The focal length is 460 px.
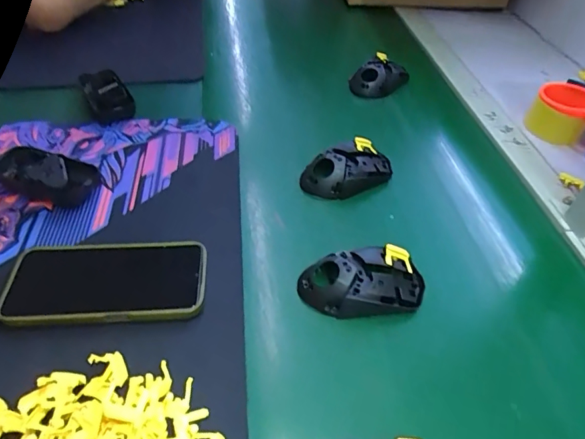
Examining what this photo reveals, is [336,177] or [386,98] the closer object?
[336,177]

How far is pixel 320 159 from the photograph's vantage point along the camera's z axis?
1.753 ft

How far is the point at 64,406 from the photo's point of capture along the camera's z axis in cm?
31.7

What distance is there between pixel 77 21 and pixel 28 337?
696 millimetres

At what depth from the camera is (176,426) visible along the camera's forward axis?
1.042 ft

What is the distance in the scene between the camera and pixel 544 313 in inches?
20.42

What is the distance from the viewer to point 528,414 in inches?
19.31

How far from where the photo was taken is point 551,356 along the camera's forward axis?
1.622 ft

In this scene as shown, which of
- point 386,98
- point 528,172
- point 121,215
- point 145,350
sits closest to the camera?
point 145,350

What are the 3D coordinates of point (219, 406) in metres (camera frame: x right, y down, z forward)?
(-0.053, 0.136, 0.331)

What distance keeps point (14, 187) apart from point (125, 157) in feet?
0.39

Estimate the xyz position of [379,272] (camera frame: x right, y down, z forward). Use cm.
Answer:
(8.0, 4.8, 41.7)

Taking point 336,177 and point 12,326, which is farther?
point 336,177

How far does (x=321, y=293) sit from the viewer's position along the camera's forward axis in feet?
1.37

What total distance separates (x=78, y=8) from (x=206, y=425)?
814mm

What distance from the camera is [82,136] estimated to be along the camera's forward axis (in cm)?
56.9

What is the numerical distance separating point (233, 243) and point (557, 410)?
0.37m

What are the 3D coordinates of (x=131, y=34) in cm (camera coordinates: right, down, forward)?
(-31.7, -36.5, 89.8)

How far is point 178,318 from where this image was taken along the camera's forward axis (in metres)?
0.38

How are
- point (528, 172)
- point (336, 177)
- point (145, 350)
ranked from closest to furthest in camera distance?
point (145, 350), point (336, 177), point (528, 172)

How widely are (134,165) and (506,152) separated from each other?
0.48 metres

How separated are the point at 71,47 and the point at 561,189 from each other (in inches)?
33.33
